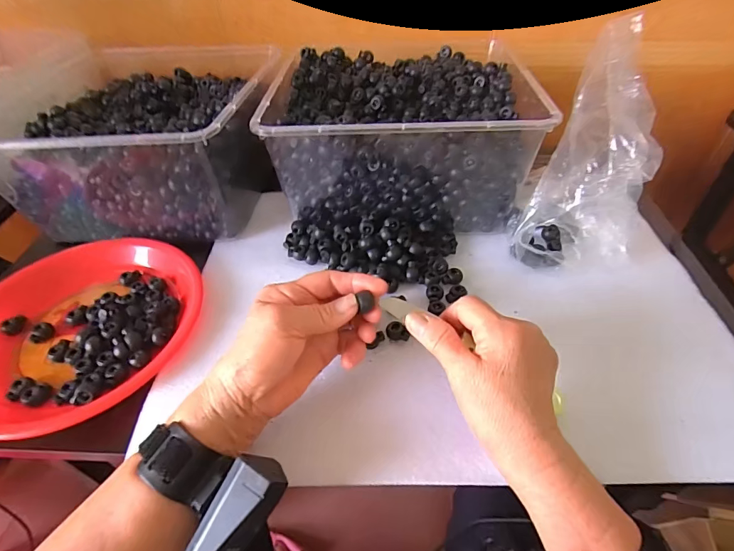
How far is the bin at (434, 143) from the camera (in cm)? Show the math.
Edge pixels: (252, 132), (562, 114)
True span ≈ 39.7 cm
Span in the image = √((562 − 252)² + (132 − 114)²) = 311 px
Focal length ≈ 410 px
Depth = focal length × true span / span in the image = 410 × 39.7 / 311 = 52.3 cm
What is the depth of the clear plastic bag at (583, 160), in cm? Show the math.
Edge pixels: (640, 12), (531, 266)
True span ≈ 26.9 cm
Span in the image = √((640 − 531)² + (266 − 12)²) = 276 px
Depth = focal length × true span / span in the image = 410 × 26.9 / 276 = 40.0 cm
